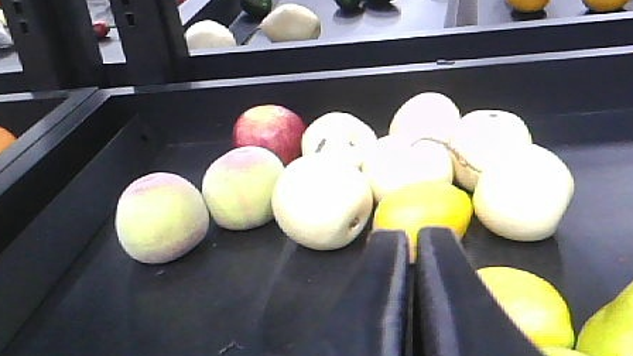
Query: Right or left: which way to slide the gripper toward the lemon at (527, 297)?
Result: right
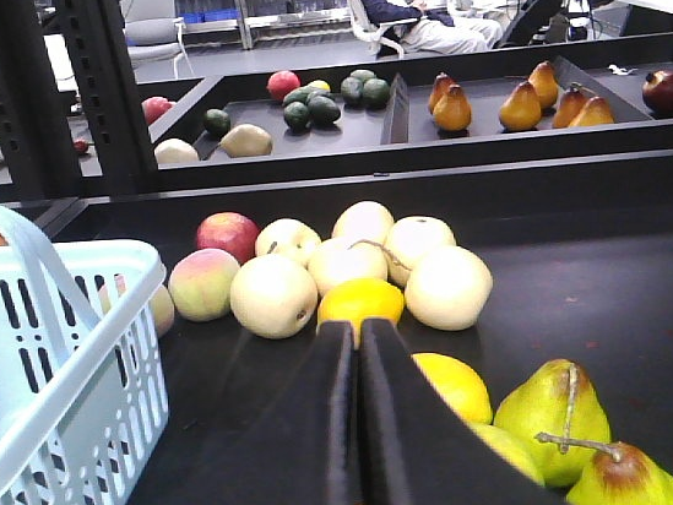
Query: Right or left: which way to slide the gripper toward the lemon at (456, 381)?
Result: right
